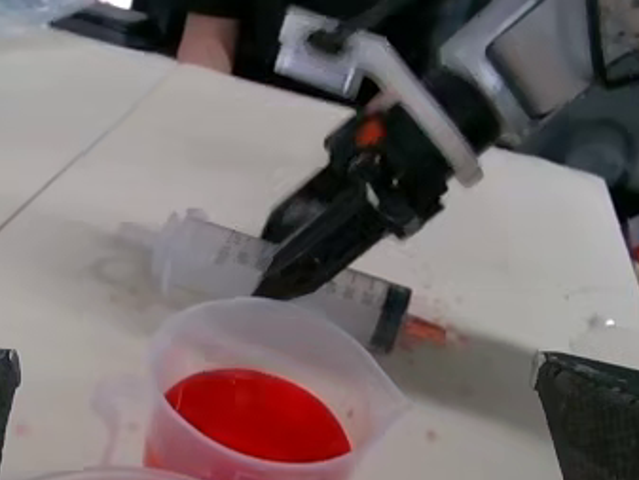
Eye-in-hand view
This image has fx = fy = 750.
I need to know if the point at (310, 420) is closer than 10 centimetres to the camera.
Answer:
No
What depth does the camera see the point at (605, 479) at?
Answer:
I'd estimate 8.8 centimetres.
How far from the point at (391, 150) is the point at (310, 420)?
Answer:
approx 14.7 centimetres
